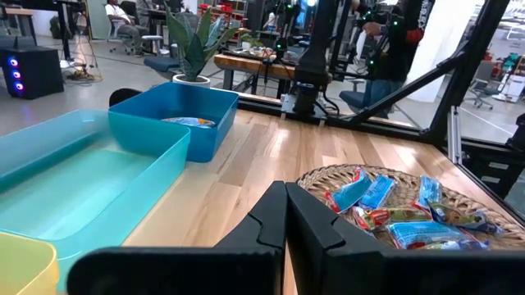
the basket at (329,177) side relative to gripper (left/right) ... Right
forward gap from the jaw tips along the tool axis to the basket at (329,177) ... 326 mm
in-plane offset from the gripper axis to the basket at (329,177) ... Right: 102 mm; down: 149 mm
